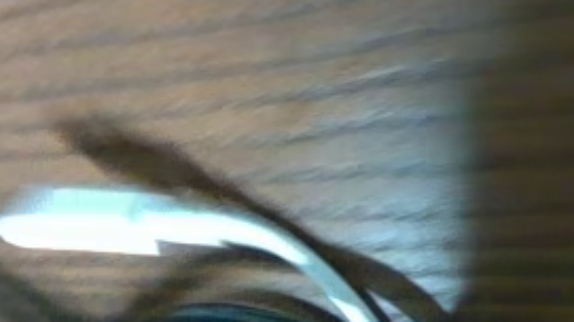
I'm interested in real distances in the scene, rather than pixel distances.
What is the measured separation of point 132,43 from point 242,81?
0.017 metres

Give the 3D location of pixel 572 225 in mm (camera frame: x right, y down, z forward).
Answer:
(33, 7, 74)

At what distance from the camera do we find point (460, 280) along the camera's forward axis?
8.3 centimetres

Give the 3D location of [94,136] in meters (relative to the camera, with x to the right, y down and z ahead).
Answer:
(-0.027, -0.003, 0.108)

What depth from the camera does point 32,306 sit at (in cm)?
12.6

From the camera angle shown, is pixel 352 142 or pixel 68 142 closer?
pixel 352 142

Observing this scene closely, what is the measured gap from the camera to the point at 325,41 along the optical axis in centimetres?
8.5

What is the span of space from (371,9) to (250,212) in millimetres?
33

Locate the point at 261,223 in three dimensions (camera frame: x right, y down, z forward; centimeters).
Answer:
(-0.3, 0.9, 9.4)

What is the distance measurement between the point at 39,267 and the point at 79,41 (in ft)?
0.133

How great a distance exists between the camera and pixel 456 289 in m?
0.084

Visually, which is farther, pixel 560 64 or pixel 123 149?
pixel 123 149

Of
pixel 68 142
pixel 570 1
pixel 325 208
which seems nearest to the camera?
pixel 570 1

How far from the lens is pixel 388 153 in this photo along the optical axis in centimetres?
8.4

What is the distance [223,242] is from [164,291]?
15 mm

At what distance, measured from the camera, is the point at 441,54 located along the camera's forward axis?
7.7 cm

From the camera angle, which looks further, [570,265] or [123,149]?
[123,149]

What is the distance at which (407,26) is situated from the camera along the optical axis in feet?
0.258

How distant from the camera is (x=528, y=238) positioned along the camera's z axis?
0.077 metres

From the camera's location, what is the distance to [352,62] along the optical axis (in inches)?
3.29

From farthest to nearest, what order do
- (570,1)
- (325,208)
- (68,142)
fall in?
1. (68,142)
2. (325,208)
3. (570,1)
